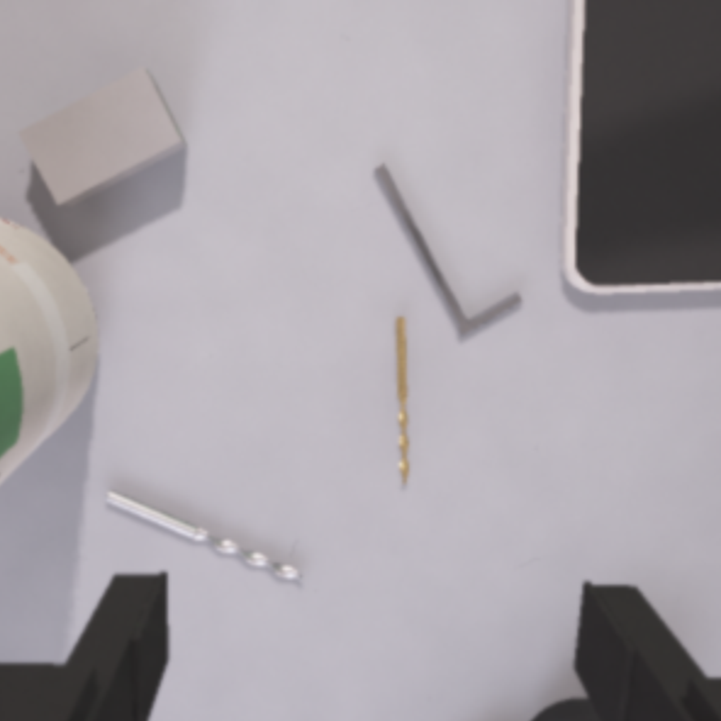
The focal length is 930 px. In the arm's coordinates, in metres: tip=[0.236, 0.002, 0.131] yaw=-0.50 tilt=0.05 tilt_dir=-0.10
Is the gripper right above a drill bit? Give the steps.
Drill bit: at (403, 390)
Where the gripper would land: (331, 440)
Offset right in the image ≈ 0.020 m
Offset up in the image ≈ 0.017 m
Image right, in the arm's axes = (cos(yaw), sin(yaw)) = (cos(-0.50), sin(-0.50)) = (0.878, -0.479)
Image up, in the arm's axes = (-sin(yaw), cos(yaw)) = (0.479, 0.878)
Move = offset right × image right + offset up × image up = 0.020 × (0.878, -0.479) + 0.017 × (0.479, 0.878) = (0.026, 0.005) m
Goal = tip + move = (0.236, 0.002) + (0.026, 0.005) = (0.262, 0.007) m
Length of the move = √(0.026² + 0.005²) = 0.026 m
Lined up (within 0.02 m)? 0.026 ≥ 0.02, so no
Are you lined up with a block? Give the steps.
Block: at (103, 137)
Where the gripper would land: (331, 440)
Offset right in the image ≈ -0.063 m
Offset up in the image ≈ 0.083 m
Image right, in the arm's axes = (cos(yaw), sin(yaw)) = (cos(-0.50), sin(-0.50)) = (0.878, -0.479)
Image up, in the arm's axes = (-sin(yaw), cos(yaw)) = (0.479, 0.878)
Move = offset right × image right + offset up × image up = -0.063 × (0.878, -0.479) + 0.083 × (0.479, 0.878) = (-0.016, 0.103) m
Goal = tip + move = (0.236, 0.002) + (-0.016, 0.103) = (0.220, 0.105) m
Length of the move = √((-0.016)² + 0.103²) = 0.104 m
Lined up (within 0.02 m)? 0.104 ≥ 0.02, so no
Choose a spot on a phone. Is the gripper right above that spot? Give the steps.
Phone: at (692, 142)
Where the gripper would land: (331, 440)
Offset right in the image ≈ 0.097 m
Offset up in the image ≈ 0.089 m
Image right, in the arm's axes = (cos(yaw), sin(yaw)) = (cos(-0.50), sin(-0.50)) = (0.878, -0.479)
Image up, in the arm's axes = (-sin(yaw), cos(yaw)) = (0.479, 0.878)
Move = offset right × image right + offset up × image up = 0.097 × (0.878, -0.479) + 0.089 × (0.479, 0.878) = (0.128, 0.032) m
Goal = tip + move = (0.236, 0.002) + (0.128, 0.032) = (0.364, 0.034) m
Length of the move = √(0.128² + 0.032²) = 0.132 m
Lined up (within 0.02 m)? 0.132 ≥ 0.02, so no
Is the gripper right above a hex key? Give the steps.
Hex key: at (432, 264)
Where the gripper would land: (331, 440)
Offset right in the image ≈ 0.027 m
Offset up in the image ≈ 0.053 m
Image right, in the arm's axes = (cos(yaw), sin(yaw)) = (cos(-0.50), sin(-0.50)) = (0.878, -0.479)
Image up, in the arm's axes = (-sin(yaw), cos(yaw)) = (0.479, 0.878)
Move = offset right × image right + offset up × image up = 0.027 × (0.878, -0.479) + 0.053 × (0.479, 0.878) = (0.049, 0.034) m
Goal = tip + move = (0.236, 0.002) + (0.049, 0.034) = (0.285, 0.036) m
Length of the move = √(0.049² + 0.034²) = 0.060 m
Lined up (within 0.02 m)? 0.060 ≥ 0.02, so no
